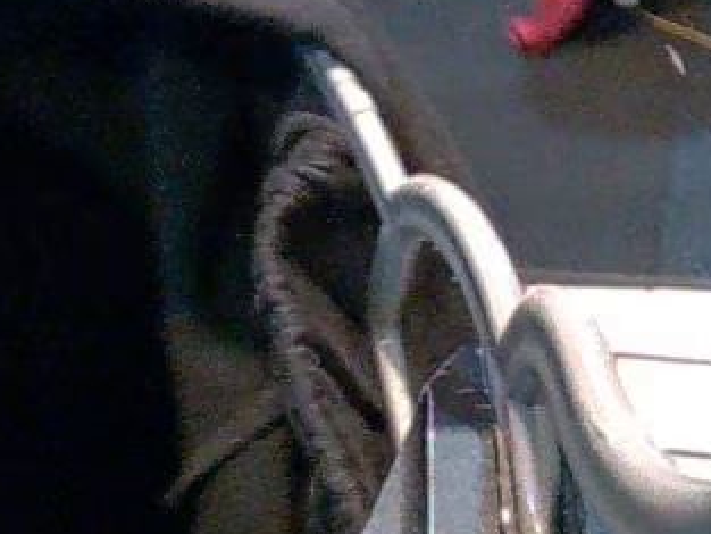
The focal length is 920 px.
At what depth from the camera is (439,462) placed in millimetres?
77

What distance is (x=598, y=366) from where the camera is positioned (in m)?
0.07

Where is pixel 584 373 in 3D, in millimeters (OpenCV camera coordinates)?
(18, 8, 70)

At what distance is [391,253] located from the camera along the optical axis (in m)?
0.11

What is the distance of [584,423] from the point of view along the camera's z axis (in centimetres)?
6.9

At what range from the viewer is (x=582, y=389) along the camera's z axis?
0.07m

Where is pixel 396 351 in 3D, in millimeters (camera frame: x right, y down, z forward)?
(5, 11, 119)

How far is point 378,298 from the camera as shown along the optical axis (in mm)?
119

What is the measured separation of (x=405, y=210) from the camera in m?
0.11

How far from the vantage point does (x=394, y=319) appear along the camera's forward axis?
0.388ft

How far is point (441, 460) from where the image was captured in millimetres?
77

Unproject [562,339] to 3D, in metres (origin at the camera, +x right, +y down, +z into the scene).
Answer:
(0.017, 0.006, 0.073)
